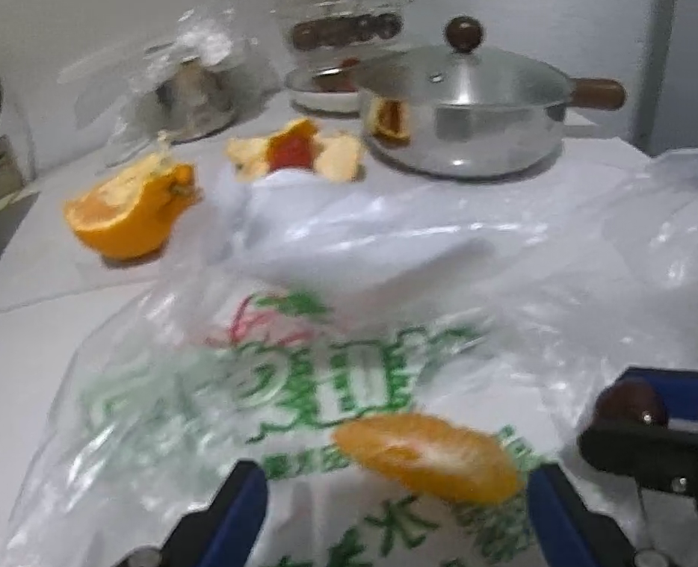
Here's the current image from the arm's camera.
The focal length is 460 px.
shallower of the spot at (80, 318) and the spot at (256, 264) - the spot at (256, 264)
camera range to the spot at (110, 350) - 14.4 cm
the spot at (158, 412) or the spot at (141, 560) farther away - the spot at (158, 412)
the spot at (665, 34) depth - 58.6 cm
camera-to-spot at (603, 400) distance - 13.2 cm
